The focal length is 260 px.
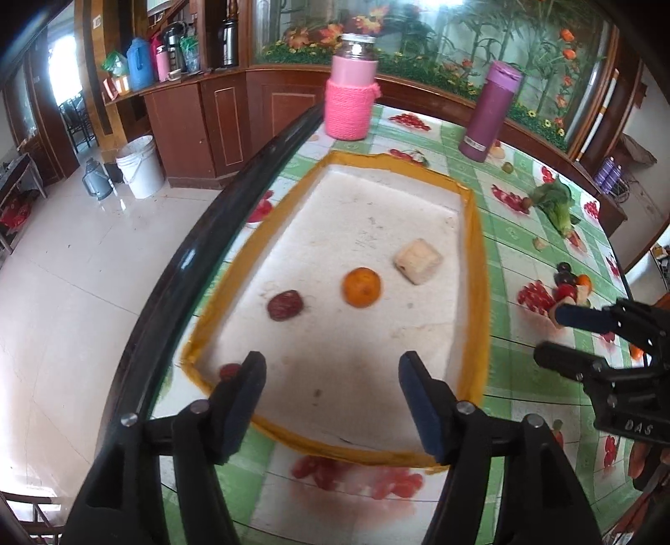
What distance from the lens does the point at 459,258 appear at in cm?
25.0

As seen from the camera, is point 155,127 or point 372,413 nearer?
point 372,413

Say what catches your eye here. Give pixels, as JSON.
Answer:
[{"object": "small red fruit", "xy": [229, 371]}]

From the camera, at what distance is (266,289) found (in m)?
0.212

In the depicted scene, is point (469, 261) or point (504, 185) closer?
point (469, 261)

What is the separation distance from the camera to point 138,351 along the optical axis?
0.548 ft

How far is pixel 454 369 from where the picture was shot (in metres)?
0.177

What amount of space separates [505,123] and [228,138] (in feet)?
4.713

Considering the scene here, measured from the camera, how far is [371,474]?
144 mm

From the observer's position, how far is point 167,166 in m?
1.260

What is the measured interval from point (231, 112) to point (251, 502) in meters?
1.475

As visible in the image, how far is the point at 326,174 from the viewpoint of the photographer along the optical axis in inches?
11.80

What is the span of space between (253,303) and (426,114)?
1.226 meters

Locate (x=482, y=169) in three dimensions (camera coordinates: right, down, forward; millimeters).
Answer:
(288, -227, 391)

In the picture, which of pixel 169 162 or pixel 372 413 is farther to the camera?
pixel 169 162

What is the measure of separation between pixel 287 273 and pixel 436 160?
0.335 metres

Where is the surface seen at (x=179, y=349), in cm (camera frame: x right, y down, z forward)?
(-12.2, 4.9, 17.8)

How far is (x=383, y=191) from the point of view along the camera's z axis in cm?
29.8
